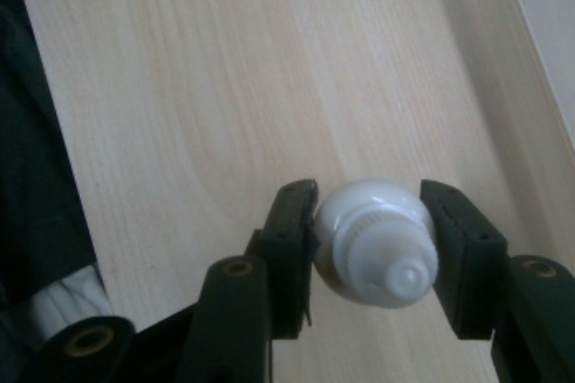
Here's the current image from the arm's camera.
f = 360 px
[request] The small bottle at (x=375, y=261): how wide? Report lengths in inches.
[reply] 1.0 in
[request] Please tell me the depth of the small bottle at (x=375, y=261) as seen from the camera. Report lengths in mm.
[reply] 73 mm
